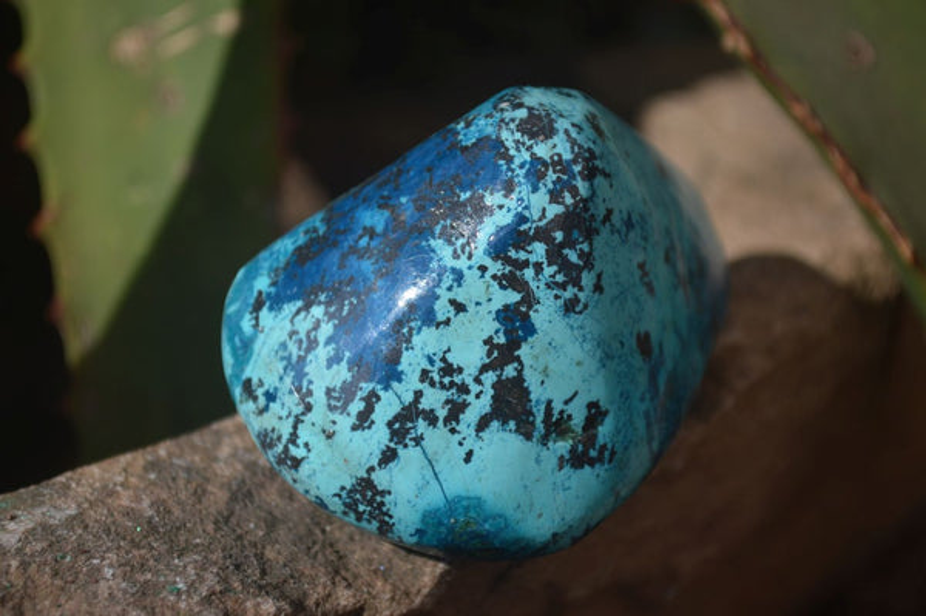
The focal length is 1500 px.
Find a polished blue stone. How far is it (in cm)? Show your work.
Pixel: (482, 329)
Edges: (273, 463), (695, 195)
Apparent size = √((695 - 273)² + (463 - 195)²) = 500 px
Actual size ≈ 6.0 cm
Depth = focal length · actual size / apparent size = 1500 · 6.0 / 500 = 18.0 cm
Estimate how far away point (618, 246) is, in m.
0.182
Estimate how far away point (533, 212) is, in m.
0.178
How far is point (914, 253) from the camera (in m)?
0.181
